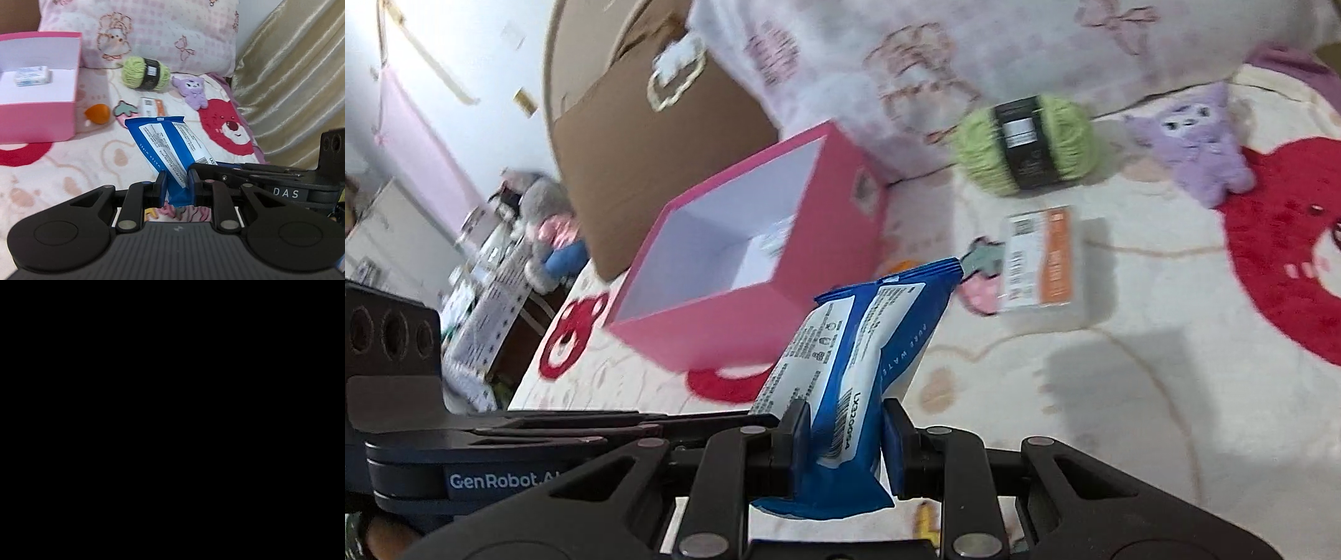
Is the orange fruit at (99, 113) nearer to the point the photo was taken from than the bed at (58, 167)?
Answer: No.
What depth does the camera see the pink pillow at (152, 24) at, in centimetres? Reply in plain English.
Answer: Looks like 39.2 cm.
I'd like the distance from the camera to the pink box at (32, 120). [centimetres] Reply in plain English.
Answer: Its depth is about 19.7 cm.
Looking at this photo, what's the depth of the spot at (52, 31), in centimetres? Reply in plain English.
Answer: It's roughly 24.5 cm from the lens.
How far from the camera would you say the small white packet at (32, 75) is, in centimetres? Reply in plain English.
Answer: Its depth is about 27.3 cm.
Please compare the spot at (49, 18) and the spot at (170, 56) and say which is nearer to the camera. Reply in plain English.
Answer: It looks like the spot at (49, 18) is nearer.
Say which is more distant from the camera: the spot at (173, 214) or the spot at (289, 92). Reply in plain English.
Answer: The spot at (289, 92), I'd say.
